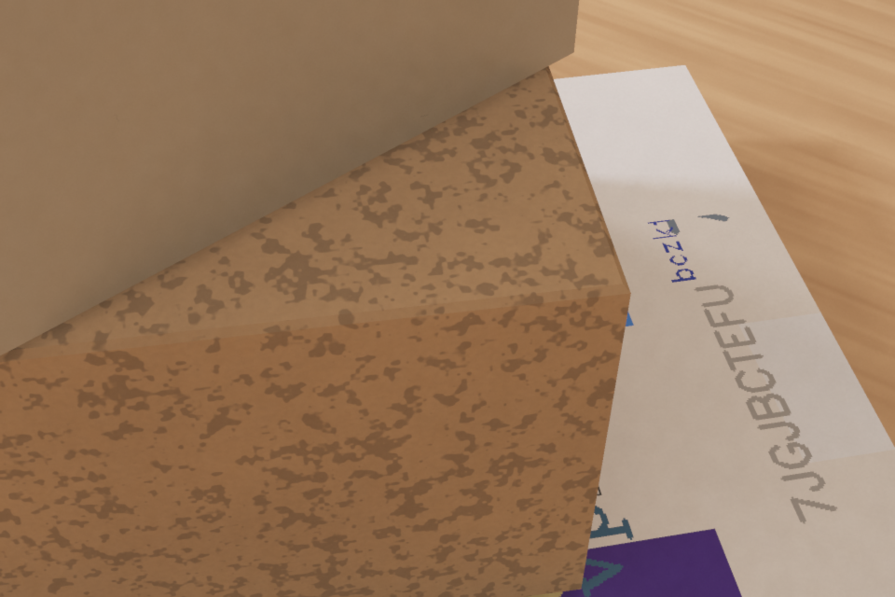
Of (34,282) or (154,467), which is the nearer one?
(34,282)

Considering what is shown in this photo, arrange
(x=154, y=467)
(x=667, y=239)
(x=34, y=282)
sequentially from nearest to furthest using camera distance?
(x=34, y=282) < (x=154, y=467) < (x=667, y=239)

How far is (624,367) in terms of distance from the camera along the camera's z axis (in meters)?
0.208

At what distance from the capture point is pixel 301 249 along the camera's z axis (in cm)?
13.6

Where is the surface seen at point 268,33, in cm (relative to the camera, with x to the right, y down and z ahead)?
(-1.8, -2.7, 12.3)

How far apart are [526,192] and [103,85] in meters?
0.051

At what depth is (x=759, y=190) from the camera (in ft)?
0.882

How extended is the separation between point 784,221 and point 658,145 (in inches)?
1.38

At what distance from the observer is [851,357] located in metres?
0.235

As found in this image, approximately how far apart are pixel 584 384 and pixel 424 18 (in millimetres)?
46

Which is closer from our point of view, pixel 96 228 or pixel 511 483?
pixel 96 228

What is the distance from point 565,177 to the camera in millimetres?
145

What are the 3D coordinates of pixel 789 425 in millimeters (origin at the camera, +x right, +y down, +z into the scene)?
(56, 21, 200)

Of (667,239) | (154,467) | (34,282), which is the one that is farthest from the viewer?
(667,239)

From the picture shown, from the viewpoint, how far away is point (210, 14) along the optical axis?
117 millimetres

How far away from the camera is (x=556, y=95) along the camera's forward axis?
6.14 inches

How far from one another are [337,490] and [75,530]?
32 mm

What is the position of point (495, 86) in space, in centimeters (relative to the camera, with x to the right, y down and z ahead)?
(0.6, -2.7, 15.3)

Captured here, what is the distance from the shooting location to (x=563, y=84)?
0.264m

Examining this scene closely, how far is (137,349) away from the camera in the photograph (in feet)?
0.416

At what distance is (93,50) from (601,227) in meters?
0.059

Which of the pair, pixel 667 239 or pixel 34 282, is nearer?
pixel 34 282

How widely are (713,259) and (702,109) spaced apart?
4.6 centimetres
